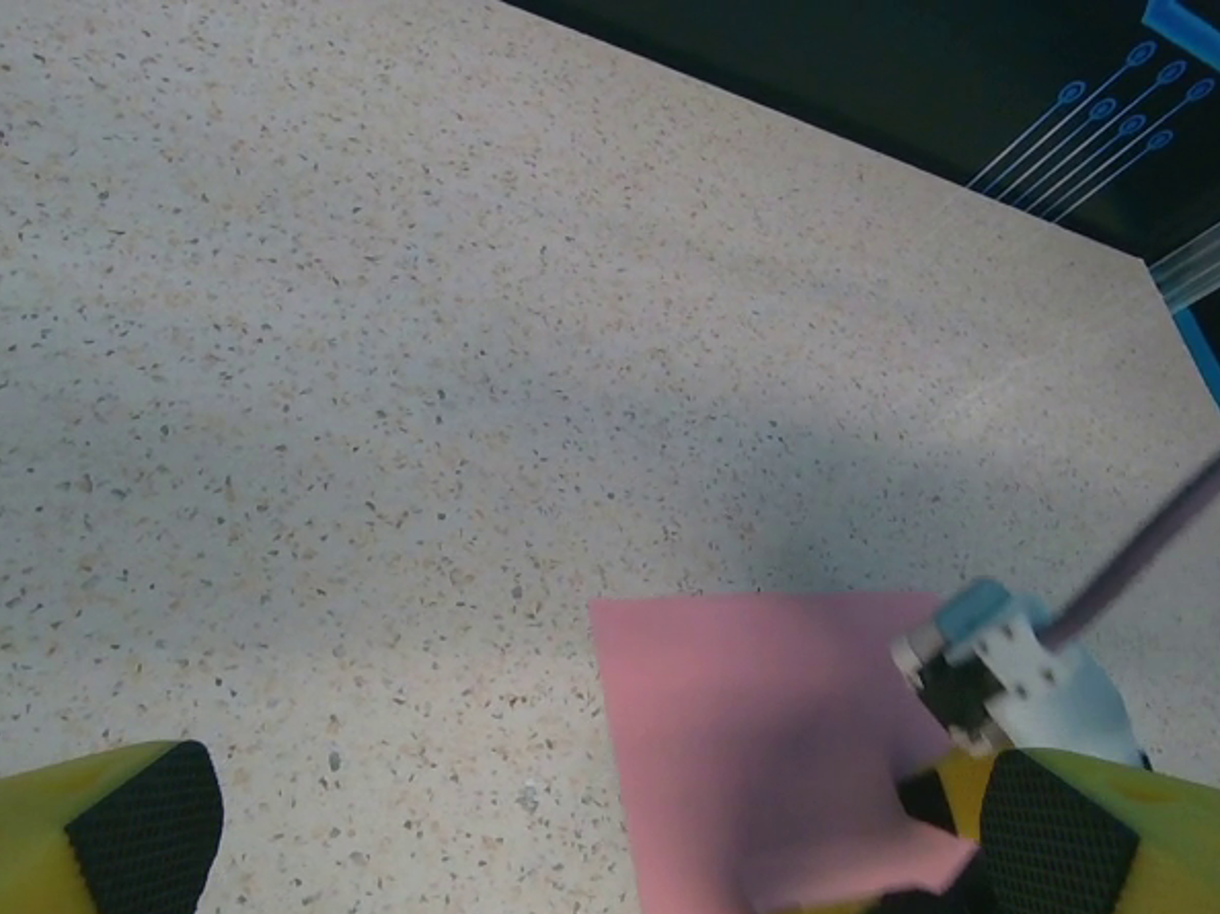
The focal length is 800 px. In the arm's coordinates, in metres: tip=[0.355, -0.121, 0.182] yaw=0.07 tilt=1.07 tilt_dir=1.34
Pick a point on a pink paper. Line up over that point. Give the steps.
Pink paper: at (767, 724)
Going straight down, the gripper lands at: (316, 879)
Offset right in the image ~ 0.165 m
Offset up in the image ~ 0.063 m
Image right, in the arm's axes = (cos(yaw), sin(yaw)) = (cos(0.07), sin(0.07)) = (0.998, 0.070)
Image up, in the arm's axes = (-sin(yaw), cos(yaw)) = (-0.070, 0.998)
Move = offset right * image right + offset up * image up = 0.165 * (0.998, 0.070) + 0.063 * (-0.070, 0.998) = (0.160, 0.074) m
Target = tip + move = (0.355, -0.121) + (0.160, 0.074) = (0.515, -0.047) m
Distance to move = sqrt(0.160**2 + 0.074**2) = 0.176 m
Lined up to begin with (within 0.02 m)? 0.176 >= 0.02, so no
